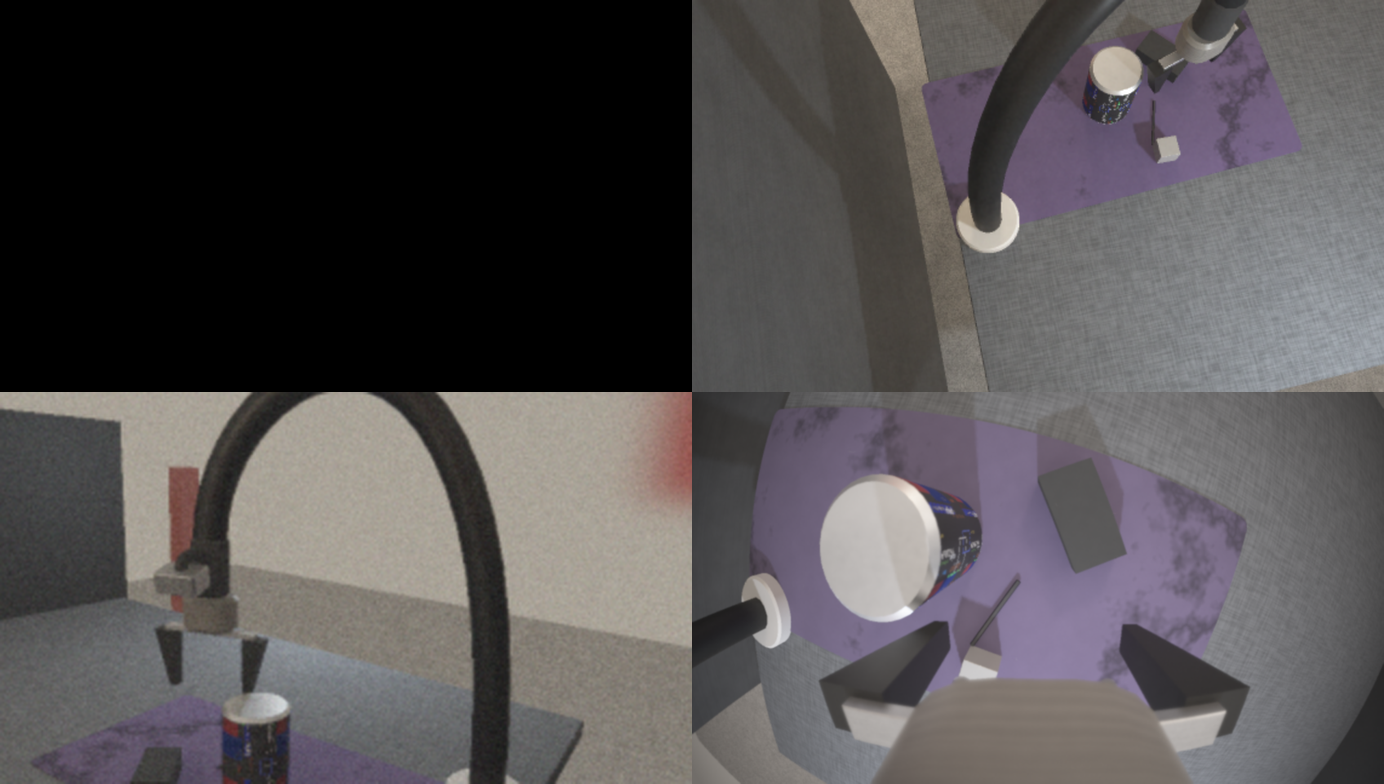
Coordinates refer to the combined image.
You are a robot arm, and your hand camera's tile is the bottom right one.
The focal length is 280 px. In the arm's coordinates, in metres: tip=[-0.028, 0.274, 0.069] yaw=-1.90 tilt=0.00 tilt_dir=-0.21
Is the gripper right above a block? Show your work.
Block: pixel (1082, 514)
Spot straight below the gripper: (1035, 592)
Error right in the image ~ 0.032 m
Error up in the image ~ 0.064 m
Image right, in the arm's axes = (cos(yaw), sin(yaw)) = (cos(-1.90), sin(-1.90)) = (-0.323, -0.946)
Image up, in the arm's axes = (-sin(yaw), cos(yaw)) = (0.946, -0.323)
Move = error right * image right + error up * image up = 0.032 * (-0.323, -0.946) + 0.064 * (0.946, -0.323) = (0.050, -0.051) m
Goal = tip + move = (-0.028, 0.274) + (0.050, -0.051) = (0.022, 0.223) m
Length of the move = sqrt(0.050**2 + (-0.051)**2) = 0.071 m
Lined up (within 0.02 m)? 0.071 >= 0.02, so no
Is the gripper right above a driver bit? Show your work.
Driver bit: pixel (994, 612)
Spot straight below the gripper: (1035, 592)
Error right in the image ~ -0.033 m
Error up in the image ~ -0.018 m
Image right, in the arm's axes = (cos(yaw), sin(yaw)) = (cos(-1.90), sin(-1.90)) = (-0.323, -0.946)
Image up, in the arm's axes = (-sin(yaw), cos(yaw)) = (0.946, -0.323)
Move = error right * image right + error up * image up = -0.033 * (-0.323, -0.946) + (-0.018) * (0.946, -0.323) = (-0.006, 0.037) m
Goal = tip + move = (-0.028, 0.274) + (-0.006, 0.037) = (-0.034, 0.311) m
Length of the move = sqrt((-0.006)**2 + 0.037**2) = 0.037 m
Lined up (within 0.02 m)? 0.037 >= 0.02, so no
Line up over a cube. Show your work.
Cube: pixel (980, 664)
Spot straight below the gripper: (1035, 592)
Error right in the image ~ -0.043 m
Error up in the image ~ -0.054 m
Image right, in the arm's axes = (cos(yaw), sin(yaw)) = (cos(-1.90), sin(-1.90)) = (-0.323, -0.946)
Image up, in the arm's axes = (-sin(yaw), cos(yaw)) = (0.946, -0.323)
Move = error right * image right + error up * image up = -0.043 * (-0.323, -0.946) + (-0.054) * (0.946, -0.323) = (-0.037, 0.058) m
Goal = tip + move = (-0.028, 0.274) + (-0.037, 0.058) = (-0.065, 0.332) m
Length of the move = sqrt((-0.037)**2 + 0.058**2) = 0.069 m
Lined up already (within 0.02 m)? 0.069 >= 0.02, so no
